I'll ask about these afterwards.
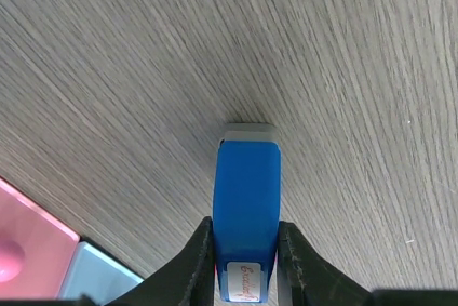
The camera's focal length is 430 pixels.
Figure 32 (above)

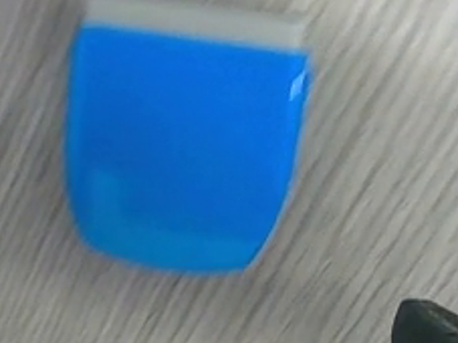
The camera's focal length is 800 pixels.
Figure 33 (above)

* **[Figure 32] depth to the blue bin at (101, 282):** 24cm
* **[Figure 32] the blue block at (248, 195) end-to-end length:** 6cm
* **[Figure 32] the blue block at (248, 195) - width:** 2cm
